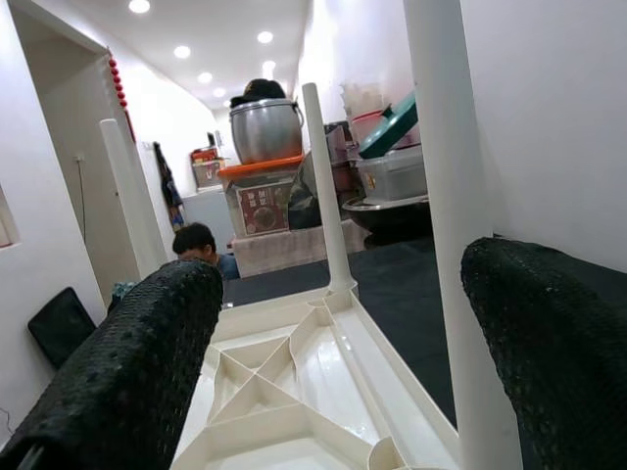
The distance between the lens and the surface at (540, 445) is 7.3 cm.
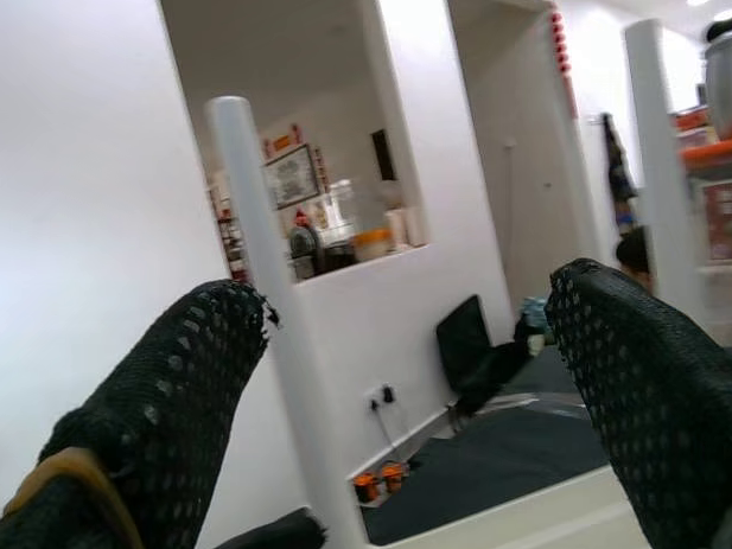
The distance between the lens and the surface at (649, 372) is 6.6 cm.
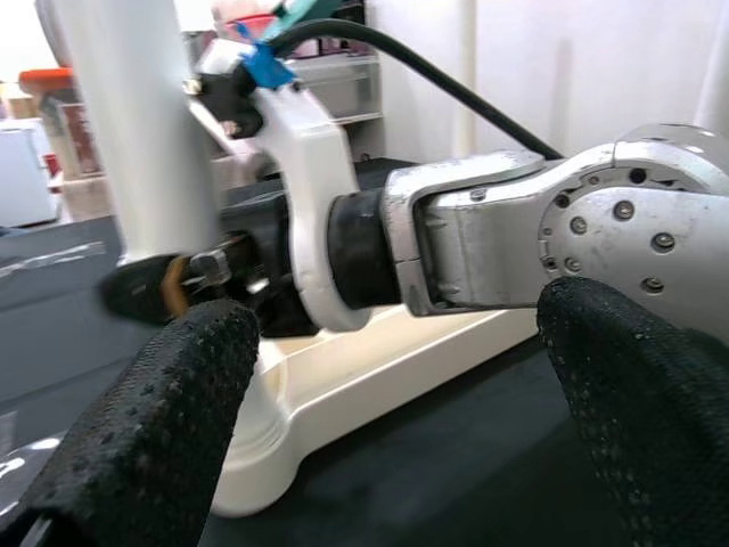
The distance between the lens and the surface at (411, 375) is 30.2 cm.
